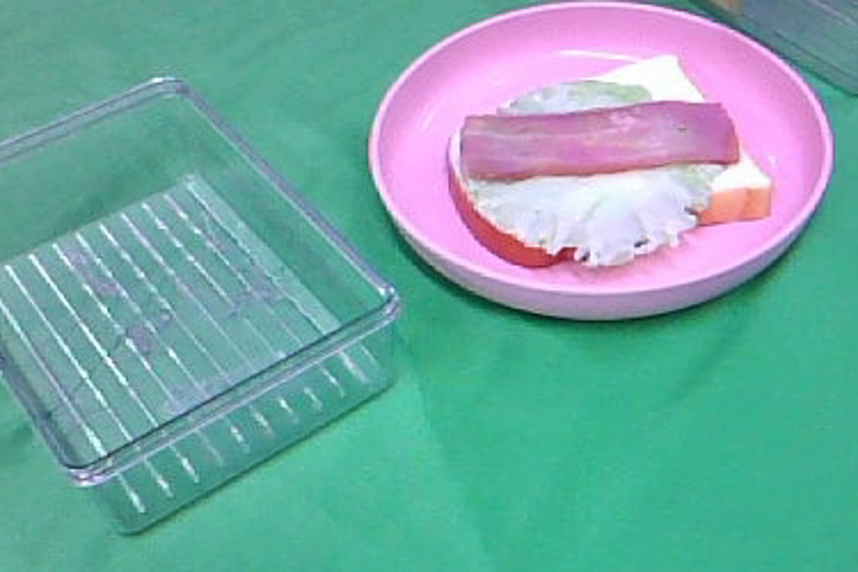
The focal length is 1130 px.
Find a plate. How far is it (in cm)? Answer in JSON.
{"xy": [509, 53], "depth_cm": 57.9}
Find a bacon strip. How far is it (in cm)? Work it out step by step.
Position in the image: (646, 133)
Endpoints: (461, 150), (733, 129)
Size in pixels = √((733 − 461)² + (150 − 129)²) = 273 px
Real size ≈ 12.5 cm
Depth = focal length × real size / size in pixels = 1130 × 12.5 / 273 = 51.7 cm
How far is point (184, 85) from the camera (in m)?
0.520
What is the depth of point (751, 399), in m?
0.456
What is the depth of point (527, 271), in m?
0.496
